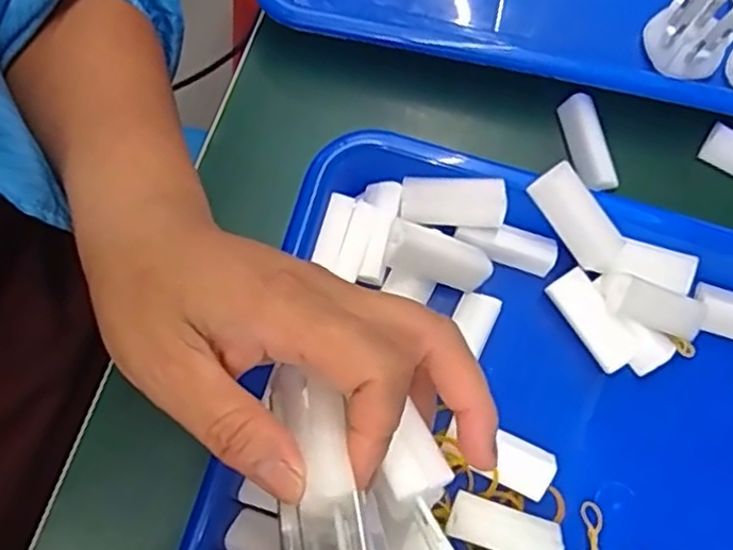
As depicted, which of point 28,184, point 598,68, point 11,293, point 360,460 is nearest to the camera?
point 360,460

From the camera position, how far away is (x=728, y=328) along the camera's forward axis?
1.056 feet

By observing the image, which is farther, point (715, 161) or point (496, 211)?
point (715, 161)

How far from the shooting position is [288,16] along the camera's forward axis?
0.327 metres

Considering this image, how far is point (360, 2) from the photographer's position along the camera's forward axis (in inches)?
14.05

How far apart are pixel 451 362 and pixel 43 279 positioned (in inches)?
7.13

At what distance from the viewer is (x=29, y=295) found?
296mm

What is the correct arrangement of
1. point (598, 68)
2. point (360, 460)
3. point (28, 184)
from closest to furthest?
point (360, 460)
point (28, 184)
point (598, 68)

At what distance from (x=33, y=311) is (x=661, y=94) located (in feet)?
0.962

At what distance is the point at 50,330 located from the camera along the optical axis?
1.017 feet

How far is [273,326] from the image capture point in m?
0.207

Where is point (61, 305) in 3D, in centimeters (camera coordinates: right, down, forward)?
(-13.4, 1.3, 31.1)

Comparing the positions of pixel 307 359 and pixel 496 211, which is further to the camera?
pixel 496 211

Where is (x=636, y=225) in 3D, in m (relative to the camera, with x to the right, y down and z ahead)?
(0.117, -0.022, 0.312)

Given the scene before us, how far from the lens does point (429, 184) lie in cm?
31.5

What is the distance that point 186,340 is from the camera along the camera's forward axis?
8.41 inches

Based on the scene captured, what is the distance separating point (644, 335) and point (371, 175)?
0.448 feet

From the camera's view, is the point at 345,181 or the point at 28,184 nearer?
the point at 28,184

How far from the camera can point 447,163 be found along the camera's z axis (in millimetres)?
314

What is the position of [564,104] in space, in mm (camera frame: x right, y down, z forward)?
(95, -82, 344)

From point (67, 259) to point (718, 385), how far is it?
29.4 cm

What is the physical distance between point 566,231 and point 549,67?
7.8 cm

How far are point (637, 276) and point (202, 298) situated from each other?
7.25 inches
